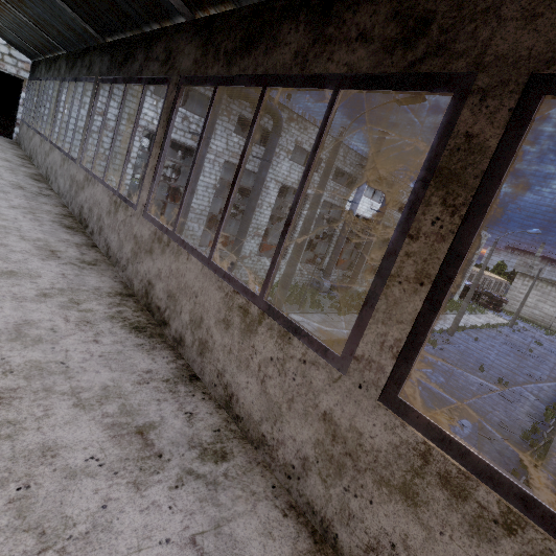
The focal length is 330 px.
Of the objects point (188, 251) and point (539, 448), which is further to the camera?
point (539, 448)

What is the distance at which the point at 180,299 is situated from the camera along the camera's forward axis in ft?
9.88

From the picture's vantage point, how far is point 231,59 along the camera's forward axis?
275 centimetres

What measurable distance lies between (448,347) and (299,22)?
87.9ft

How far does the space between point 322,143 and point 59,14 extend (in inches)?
254

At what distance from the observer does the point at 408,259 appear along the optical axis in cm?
157

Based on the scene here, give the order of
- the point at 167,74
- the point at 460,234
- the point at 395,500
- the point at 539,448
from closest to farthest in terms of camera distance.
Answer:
the point at 460,234 < the point at 395,500 < the point at 167,74 < the point at 539,448

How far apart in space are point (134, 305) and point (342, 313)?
20.6 metres

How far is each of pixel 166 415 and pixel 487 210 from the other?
214 centimetres

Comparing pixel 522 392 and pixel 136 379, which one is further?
pixel 522 392

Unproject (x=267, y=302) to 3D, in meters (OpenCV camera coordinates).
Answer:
(-0.07, 0.16, 2.23)

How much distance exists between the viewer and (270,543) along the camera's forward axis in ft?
5.46

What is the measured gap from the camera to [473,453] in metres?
1.35

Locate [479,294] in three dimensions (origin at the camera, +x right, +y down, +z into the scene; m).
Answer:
(34.40, 2.67, 57.09)

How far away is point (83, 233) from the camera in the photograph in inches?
199

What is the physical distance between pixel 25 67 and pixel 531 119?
16.1 m

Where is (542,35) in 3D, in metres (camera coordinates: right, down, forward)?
(1.03, -0.94, 1.25)

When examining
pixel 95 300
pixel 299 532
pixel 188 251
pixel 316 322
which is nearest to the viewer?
pixel 299 532

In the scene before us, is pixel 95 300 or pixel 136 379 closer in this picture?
pixel 136 379

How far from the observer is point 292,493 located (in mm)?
1956

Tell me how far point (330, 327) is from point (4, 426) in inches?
738

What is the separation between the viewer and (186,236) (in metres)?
18.6

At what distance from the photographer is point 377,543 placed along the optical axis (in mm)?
1584
